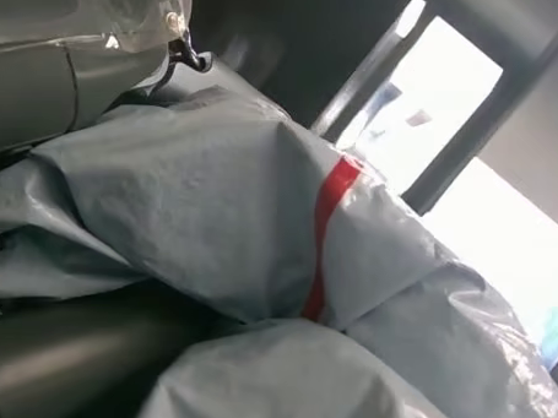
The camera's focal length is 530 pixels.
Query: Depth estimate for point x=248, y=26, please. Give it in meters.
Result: The depth is 0.355 meters.
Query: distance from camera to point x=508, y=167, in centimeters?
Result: That's 172.0 centimeters.
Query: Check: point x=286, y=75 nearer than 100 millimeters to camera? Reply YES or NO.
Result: NO.
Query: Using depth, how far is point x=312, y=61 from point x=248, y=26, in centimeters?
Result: approx 4.9 centimeters
